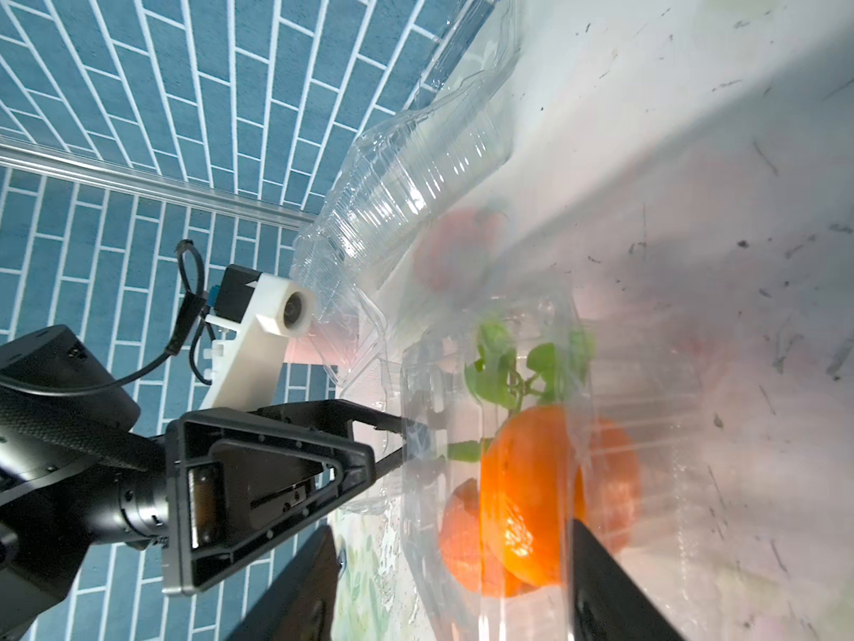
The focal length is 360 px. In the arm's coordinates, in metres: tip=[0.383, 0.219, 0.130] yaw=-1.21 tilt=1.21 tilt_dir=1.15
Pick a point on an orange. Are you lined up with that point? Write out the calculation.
Orange: at (528, 499)
Where the gripper would land, going straight down: (693, 503)
Gap right in the image ≈ -0.011 m
Gap up in the image ≈ 0.004 m
Image right, in the arm's axes = (cos(yaw), sin(yaw)) = (cos(-1.21), sin(-1.21)) = (0.353, -0.936)
Image up, in the arm's axes = (-sin(yaw), cos(yaw)) = (0.936, 0.353)
Move = gap right · image right + gap up · image up = -0.011 · (0.353, -0.936) + 0.004 · (0.936, 0.353) = (0.000, 0.012) m
New position = tip + move = (0.383, 0.219) + (0.000, 0.012) = (0.383, 0.231) m
Length of the move = √(0.000² + 0.012²) = 0.012 m
Lined up (within 0.02 m)? 0.012 < 0.02, so yes
